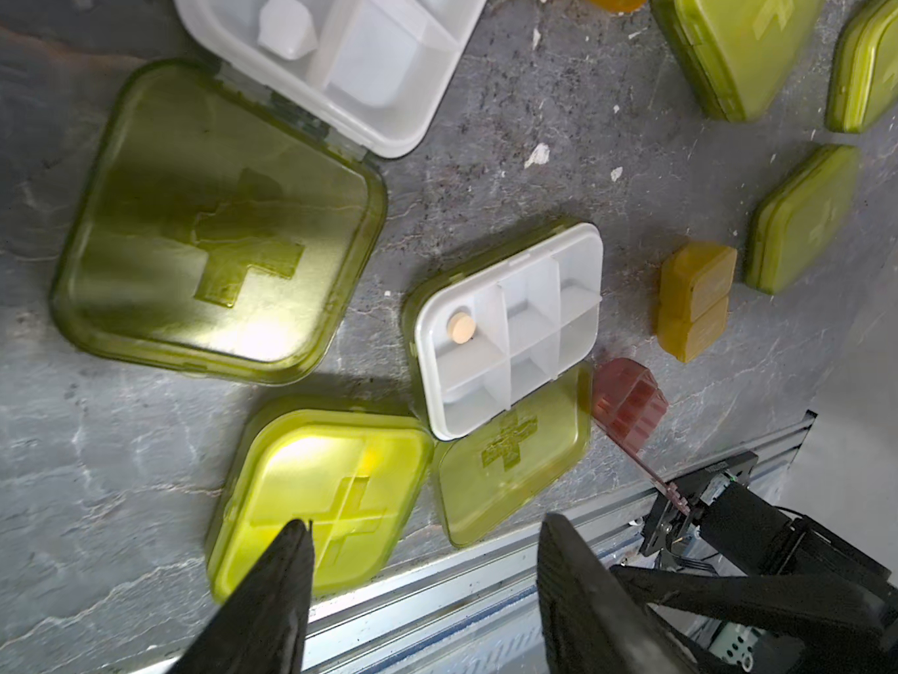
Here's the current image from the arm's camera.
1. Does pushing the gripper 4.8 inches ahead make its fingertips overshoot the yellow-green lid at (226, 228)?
yes
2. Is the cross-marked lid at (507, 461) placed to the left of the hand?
no
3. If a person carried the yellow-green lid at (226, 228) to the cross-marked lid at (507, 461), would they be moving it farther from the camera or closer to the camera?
farther
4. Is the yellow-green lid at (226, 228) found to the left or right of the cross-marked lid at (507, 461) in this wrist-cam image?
left
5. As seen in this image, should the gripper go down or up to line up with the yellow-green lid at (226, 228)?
up
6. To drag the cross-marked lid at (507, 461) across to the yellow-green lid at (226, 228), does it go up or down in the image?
up
